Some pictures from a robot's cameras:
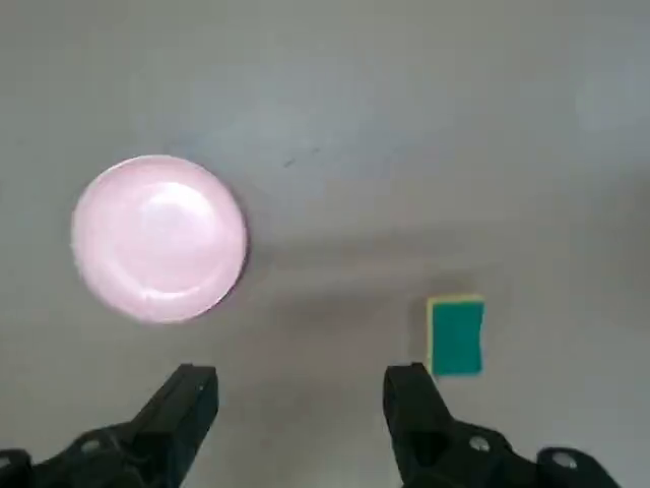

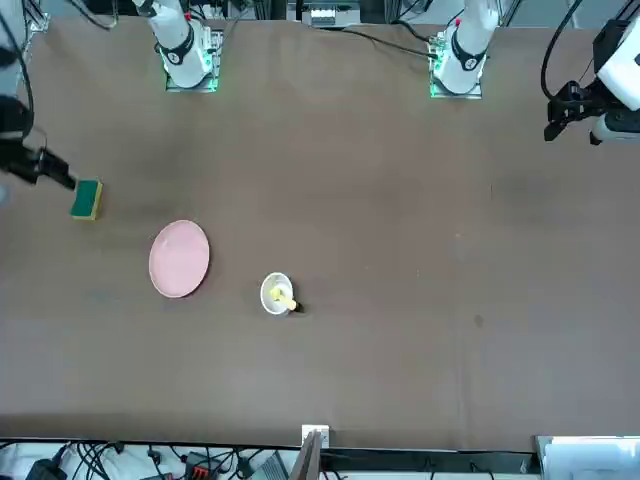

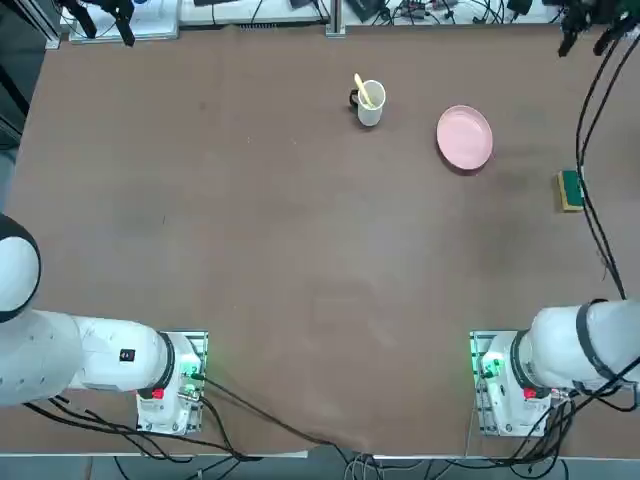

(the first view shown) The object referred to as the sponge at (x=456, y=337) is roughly ten centimetres long.
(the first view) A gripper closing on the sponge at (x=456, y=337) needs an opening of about seven centimetres.
